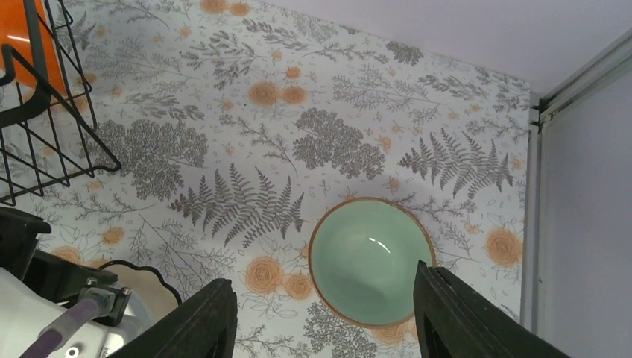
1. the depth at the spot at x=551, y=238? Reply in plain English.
42 cm.
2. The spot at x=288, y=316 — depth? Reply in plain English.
It's roughly 34 cm from the lens.
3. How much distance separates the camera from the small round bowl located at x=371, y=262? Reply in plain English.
34 cm or so.
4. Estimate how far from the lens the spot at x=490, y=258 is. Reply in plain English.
Depth: 38 cm.
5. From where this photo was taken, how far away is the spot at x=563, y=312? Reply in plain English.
Around 37 cm.
